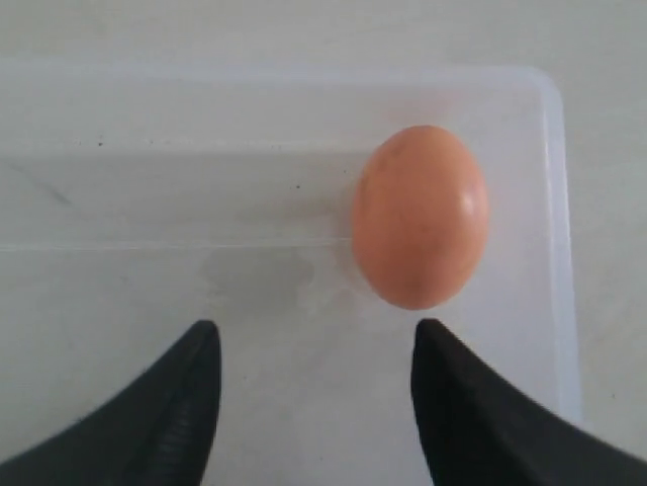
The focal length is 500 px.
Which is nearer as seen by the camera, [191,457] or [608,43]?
[191,457]

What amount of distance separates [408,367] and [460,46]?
12.4cm

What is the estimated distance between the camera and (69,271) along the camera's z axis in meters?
0.174

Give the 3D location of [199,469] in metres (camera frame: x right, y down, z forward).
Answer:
(-0.025, 0.050, 0.102)

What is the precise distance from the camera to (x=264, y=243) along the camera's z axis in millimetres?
180

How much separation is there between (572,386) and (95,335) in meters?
0.171

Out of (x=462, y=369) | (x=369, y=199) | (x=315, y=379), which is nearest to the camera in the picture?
(x=462, y=369)

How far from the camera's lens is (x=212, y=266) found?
17.8 cm

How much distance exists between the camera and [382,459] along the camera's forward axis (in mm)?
176

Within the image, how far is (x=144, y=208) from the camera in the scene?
179 millimetres

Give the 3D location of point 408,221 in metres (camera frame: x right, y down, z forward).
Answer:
(0.025, 0.000, 0.141)

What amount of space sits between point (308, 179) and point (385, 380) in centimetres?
7.7

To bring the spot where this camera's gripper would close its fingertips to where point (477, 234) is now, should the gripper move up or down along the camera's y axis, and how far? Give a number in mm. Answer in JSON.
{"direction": "up", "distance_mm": 28}

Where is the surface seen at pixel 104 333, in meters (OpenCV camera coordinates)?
(-0.074, 0.038, 0.172)

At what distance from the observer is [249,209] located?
18.1 cm

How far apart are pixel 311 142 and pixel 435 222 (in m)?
0.066

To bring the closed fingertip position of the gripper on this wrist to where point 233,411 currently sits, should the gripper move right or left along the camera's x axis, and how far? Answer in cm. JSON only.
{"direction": "left", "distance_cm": 3.0}

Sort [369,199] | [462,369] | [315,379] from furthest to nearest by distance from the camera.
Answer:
[315,379], [369,199], [462,369]

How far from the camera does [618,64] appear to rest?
0.653 feet

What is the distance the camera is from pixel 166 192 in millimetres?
180

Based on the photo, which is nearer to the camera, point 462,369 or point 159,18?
point 462,369

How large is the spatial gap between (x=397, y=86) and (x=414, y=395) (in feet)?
0.389

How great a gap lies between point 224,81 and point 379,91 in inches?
2.30

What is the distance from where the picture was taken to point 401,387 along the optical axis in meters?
0.179

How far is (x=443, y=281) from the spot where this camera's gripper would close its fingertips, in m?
0.046

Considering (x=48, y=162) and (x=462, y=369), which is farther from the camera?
(x=48, y=162)

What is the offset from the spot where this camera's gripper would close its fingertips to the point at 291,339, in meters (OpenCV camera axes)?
(-0.010, 0.010, 0.057)
